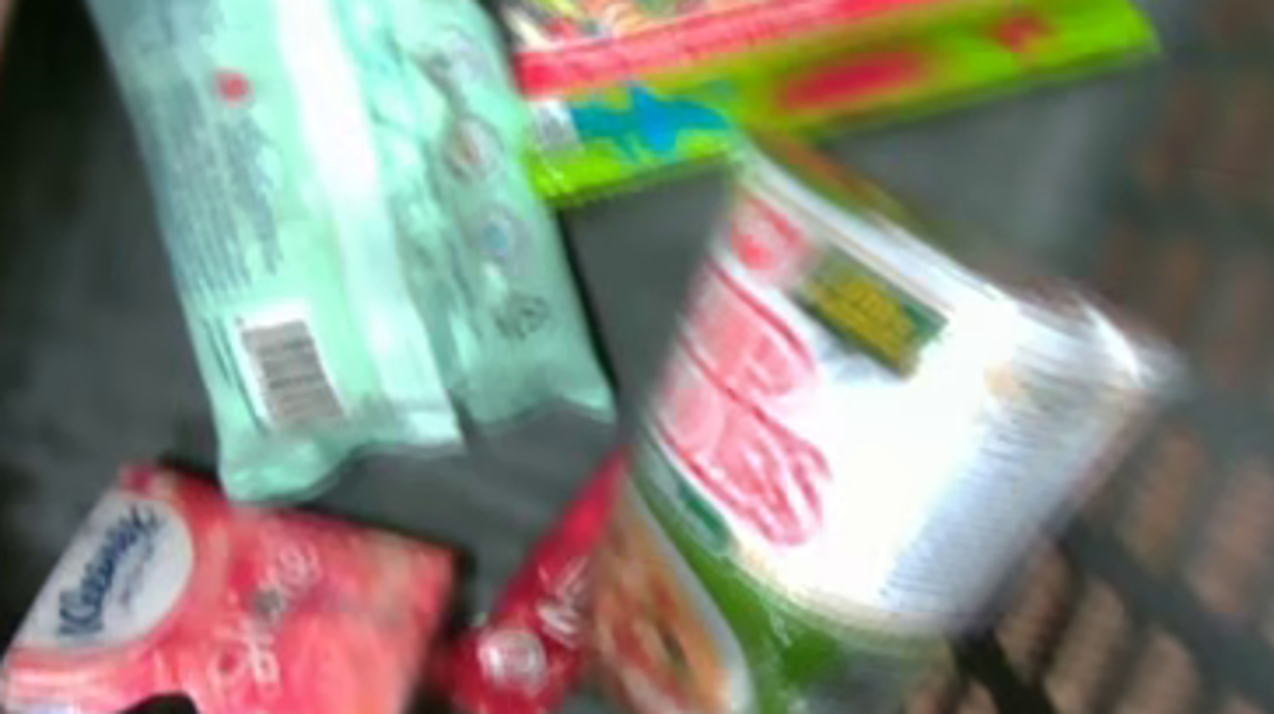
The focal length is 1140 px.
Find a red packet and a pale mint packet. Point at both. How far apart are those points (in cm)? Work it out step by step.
Red packet: pixel (264, 610), depth: about 22.9 cm
Pale mint packet: pixel (302, 43), depth: about 21.5 cm
Difference across the image: about 11.2 cm
Depth difference = 22.9 - 21.5 = 1.4 cm
Distance = sqrt(difference across the image^2 + depth difference^2) = sqrt(11.2^2 + 1.4^2) = 11.3 cm
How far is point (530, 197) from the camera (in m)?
0.241
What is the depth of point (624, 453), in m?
0.270
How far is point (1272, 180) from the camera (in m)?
0.219
